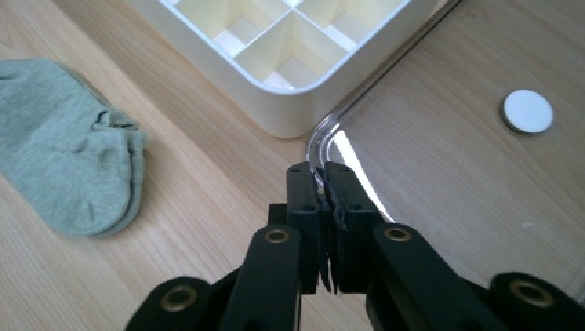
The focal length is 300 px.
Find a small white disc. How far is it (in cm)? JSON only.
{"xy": [528, 112], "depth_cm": 22.0}
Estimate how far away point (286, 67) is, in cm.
23.3
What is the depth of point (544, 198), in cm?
20.6
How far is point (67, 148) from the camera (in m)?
0.208
